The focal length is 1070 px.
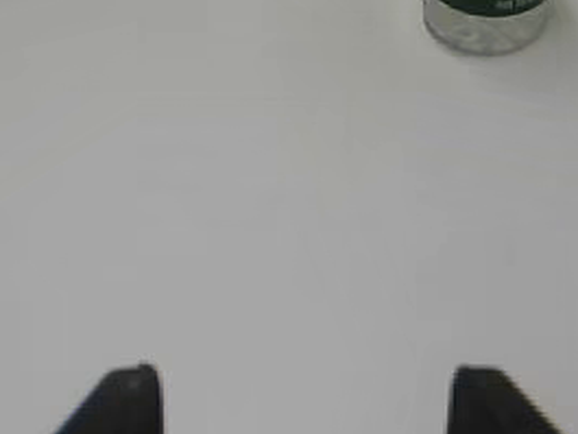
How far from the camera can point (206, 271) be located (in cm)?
42.9

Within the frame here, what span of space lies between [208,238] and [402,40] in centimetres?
14.3

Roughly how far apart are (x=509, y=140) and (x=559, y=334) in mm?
97

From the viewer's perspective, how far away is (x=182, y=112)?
0.48 metres

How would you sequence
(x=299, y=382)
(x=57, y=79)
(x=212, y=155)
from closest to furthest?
(x=299, y=382)
(x=212, y=155)
(x=57, y=79)

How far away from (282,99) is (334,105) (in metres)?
0.02

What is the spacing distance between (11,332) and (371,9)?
231 millimetres

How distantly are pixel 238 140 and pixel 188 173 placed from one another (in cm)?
2.8

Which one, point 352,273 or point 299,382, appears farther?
point 352,273

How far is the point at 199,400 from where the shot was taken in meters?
0.40

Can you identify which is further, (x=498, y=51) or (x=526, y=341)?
(x=498, y=51)

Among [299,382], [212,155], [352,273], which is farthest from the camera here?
[212,155]

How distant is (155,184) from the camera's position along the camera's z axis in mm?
457

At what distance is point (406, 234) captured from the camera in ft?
1.43

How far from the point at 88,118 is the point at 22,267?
8.2cm

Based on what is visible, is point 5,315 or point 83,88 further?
point 83,88

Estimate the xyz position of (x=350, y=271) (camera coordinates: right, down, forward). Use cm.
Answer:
(2.4, 2.1, 42.6)

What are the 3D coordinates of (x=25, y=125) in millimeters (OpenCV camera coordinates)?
(-119, -41, 481)

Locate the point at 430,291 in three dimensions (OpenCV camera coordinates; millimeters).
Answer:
(55, 29, 418)

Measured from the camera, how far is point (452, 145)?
1.519 ft

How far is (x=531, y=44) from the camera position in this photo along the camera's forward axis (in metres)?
0.50

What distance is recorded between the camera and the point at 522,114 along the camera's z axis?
1.550ft

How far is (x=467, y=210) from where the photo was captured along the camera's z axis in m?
0.44
